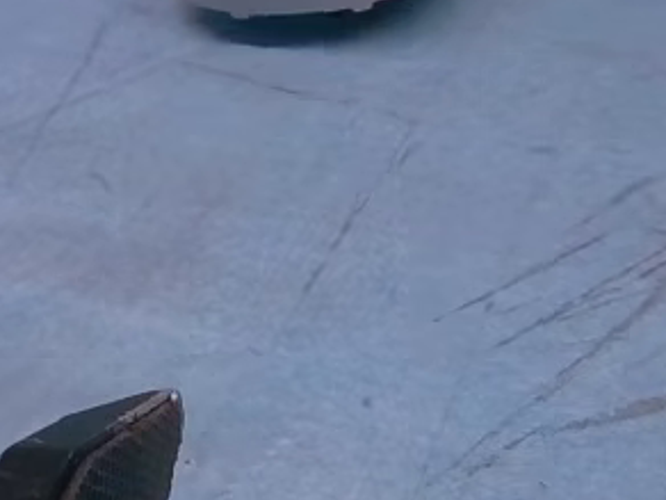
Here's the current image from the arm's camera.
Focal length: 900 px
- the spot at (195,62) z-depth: 27.4 centimeters.
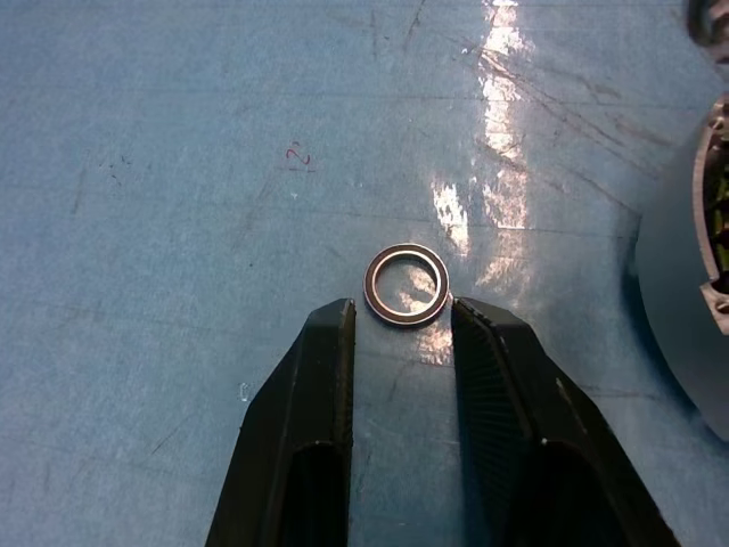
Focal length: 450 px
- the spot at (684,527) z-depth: 8.7 centimeters.
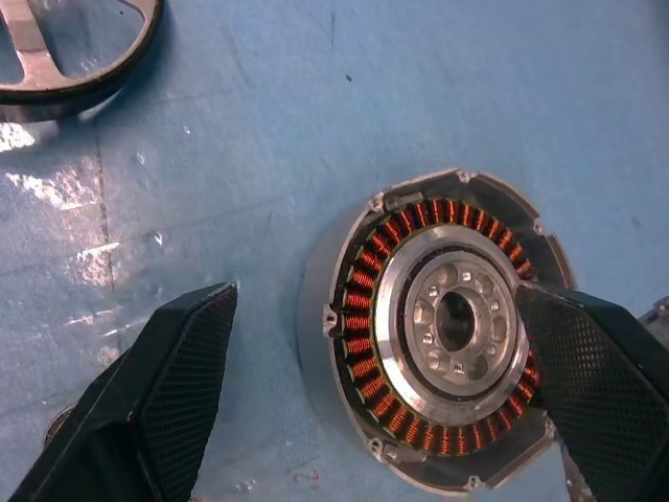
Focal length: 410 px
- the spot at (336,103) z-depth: 15.3 centimeters.
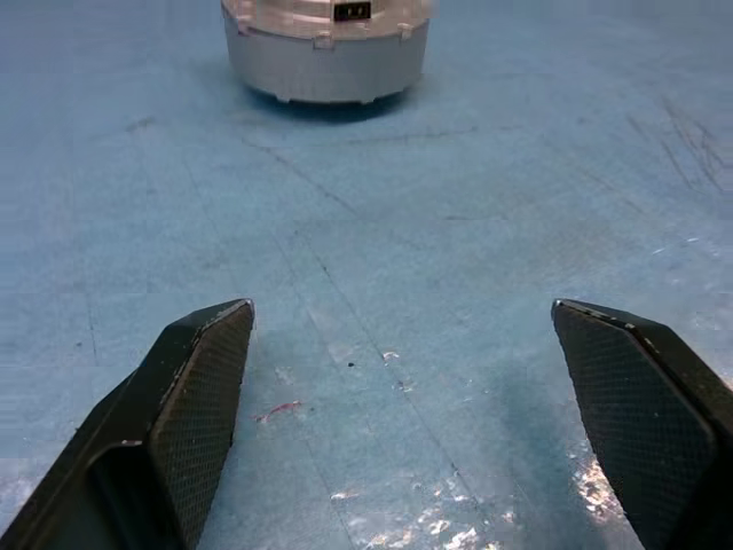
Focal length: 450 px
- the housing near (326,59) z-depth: 17.5 centimeters.
